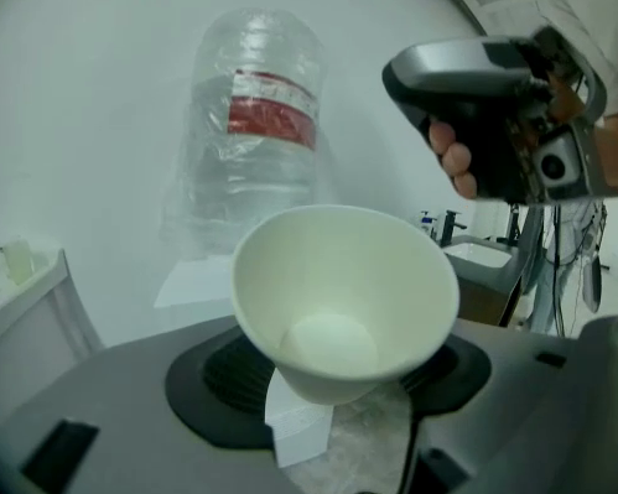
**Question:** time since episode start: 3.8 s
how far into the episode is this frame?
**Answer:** 3.8 s

**Question:** Tell which is farther away: pixel (374, 112) or the white paper cup seen at (343, 297). Use a full sentence.
**Answer:** Between pixel (374, 112) and the white paper cup seen at (343, 297), the greater distance from the camera belongs to pixel (374, 112).

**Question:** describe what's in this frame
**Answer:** A white cup is held close to the camera at the gripper, with a large plastic-wrapped bottle with a red and white label behind it, a hand holding another gripper-like device at upper right, and a sink in the background.

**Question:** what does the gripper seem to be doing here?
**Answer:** holding or moving a white cup

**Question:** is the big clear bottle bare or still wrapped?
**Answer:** still wrapped in clear plastic

